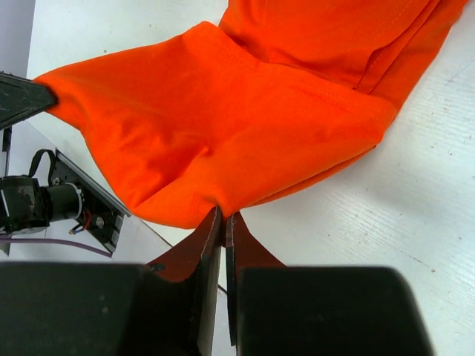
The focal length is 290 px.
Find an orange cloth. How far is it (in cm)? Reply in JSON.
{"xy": [236, 114], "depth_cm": 28.4}
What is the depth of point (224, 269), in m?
0.073
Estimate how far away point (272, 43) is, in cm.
28.9
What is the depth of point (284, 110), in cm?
27.5
